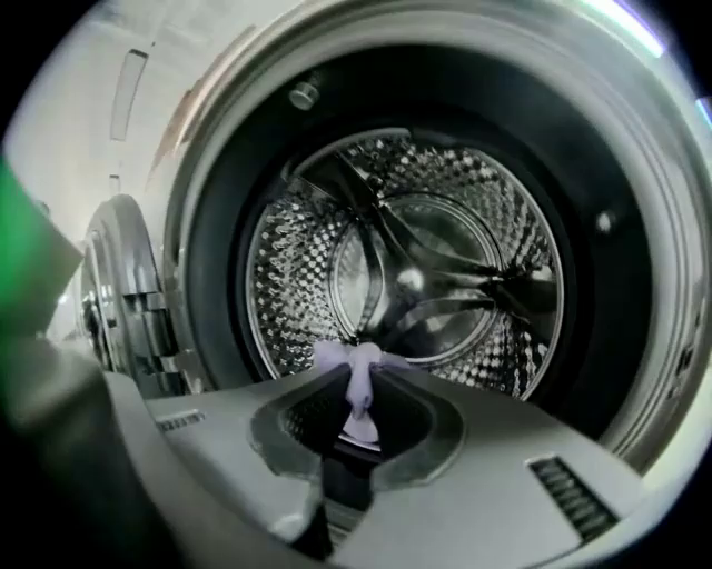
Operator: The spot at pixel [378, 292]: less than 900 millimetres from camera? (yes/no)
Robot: Yes.
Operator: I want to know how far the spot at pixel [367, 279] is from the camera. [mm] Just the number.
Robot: 556
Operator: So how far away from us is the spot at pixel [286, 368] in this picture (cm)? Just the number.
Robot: 34.6
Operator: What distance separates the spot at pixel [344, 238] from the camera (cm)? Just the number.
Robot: 57.4
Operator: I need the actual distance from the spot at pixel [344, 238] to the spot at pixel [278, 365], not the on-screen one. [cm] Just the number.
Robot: 43.6
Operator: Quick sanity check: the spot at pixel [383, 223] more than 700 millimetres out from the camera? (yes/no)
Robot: No.
